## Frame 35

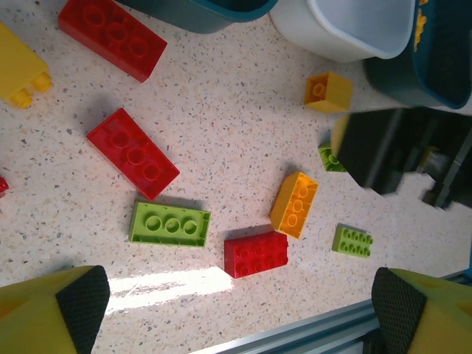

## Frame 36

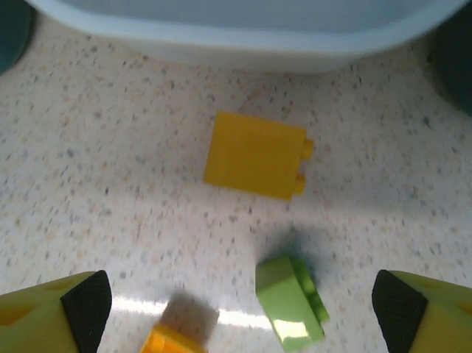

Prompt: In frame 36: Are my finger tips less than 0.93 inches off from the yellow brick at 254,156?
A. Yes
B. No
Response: B

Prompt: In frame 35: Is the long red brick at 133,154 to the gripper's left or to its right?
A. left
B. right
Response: A

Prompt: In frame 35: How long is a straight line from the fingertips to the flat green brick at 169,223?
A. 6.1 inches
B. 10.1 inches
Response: A

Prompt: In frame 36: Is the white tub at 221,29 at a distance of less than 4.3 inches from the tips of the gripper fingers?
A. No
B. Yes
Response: B

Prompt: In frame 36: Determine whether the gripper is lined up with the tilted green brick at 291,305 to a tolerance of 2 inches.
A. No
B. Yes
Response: B

